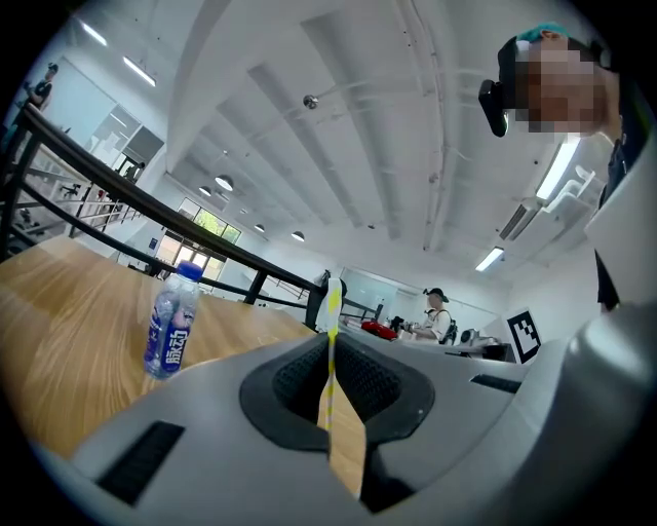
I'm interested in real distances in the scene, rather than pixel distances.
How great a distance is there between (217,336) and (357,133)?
3.17m

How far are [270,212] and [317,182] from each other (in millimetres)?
3467

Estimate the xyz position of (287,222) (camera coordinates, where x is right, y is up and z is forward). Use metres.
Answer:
(-1.972, 1.794, 7.073)

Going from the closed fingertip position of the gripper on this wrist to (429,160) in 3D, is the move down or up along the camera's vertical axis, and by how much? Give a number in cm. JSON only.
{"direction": "up", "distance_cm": 171.4}

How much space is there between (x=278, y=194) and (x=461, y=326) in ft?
24.53

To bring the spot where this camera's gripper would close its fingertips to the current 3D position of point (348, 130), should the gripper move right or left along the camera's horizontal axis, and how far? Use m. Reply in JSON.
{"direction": "right", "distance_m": 0.357}

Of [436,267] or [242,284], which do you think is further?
[242,284]

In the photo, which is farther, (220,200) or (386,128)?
(220,200)

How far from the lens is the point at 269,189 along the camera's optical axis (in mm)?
5331

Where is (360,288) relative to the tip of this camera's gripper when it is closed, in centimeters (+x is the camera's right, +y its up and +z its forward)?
(113.0, -96.8, 543.8)

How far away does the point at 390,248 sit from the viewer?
5.14 metres

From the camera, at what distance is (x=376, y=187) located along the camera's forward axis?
10.936 ft

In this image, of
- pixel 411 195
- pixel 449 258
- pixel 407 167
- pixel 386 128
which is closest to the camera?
pixel 386 128

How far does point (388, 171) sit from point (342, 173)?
1277 mm

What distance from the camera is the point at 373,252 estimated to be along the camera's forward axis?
532.6 cm

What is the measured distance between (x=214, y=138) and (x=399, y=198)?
5661 millimetres

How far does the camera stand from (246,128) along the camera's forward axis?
300.9 centimetres

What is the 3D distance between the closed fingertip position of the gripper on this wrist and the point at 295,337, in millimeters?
688

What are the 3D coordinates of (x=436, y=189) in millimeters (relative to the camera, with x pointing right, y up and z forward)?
(2020, 1337, 2436)

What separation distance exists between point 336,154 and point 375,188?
1.27 meters

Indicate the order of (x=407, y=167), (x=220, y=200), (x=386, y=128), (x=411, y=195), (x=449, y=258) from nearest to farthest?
(x=386, y=128) < (x=407, y=167) < (x=411, y=195) < (x=449, y=258) < (x=220, y=200)

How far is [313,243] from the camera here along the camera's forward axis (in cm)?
629.5

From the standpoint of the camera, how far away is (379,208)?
429.5 centimetres

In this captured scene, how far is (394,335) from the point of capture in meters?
1.82

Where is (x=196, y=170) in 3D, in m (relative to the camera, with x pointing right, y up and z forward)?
(-5.392, 3.665, 4.587)

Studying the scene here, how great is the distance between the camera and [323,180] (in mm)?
4128

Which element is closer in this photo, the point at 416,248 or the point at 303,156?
the point at 303,156
